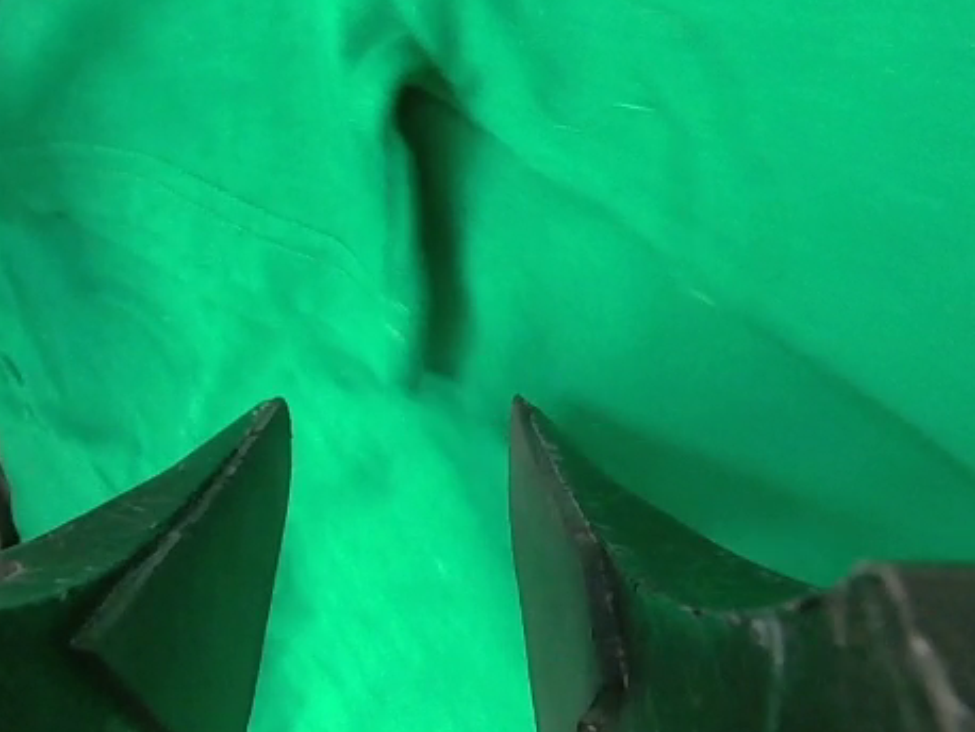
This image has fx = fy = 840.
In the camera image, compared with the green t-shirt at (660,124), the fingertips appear lower.
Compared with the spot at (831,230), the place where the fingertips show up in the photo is lower.
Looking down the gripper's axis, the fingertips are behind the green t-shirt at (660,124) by 1.7 cm.
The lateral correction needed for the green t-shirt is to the right.
